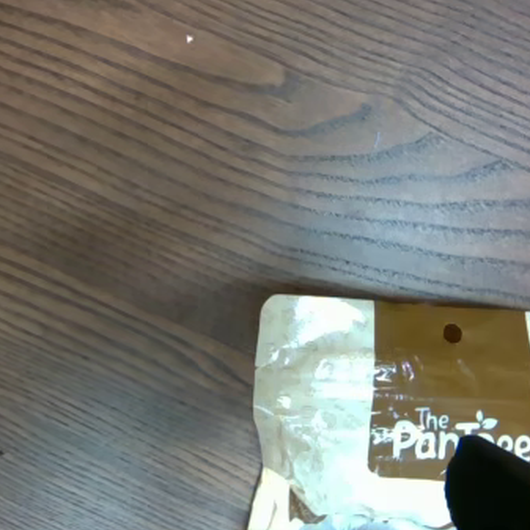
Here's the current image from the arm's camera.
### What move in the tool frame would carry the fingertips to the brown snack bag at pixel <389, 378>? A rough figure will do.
7 centimetres to the right, 4 centimetres down, 8 centimetres forward

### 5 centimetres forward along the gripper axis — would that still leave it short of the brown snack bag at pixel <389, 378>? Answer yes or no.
yes

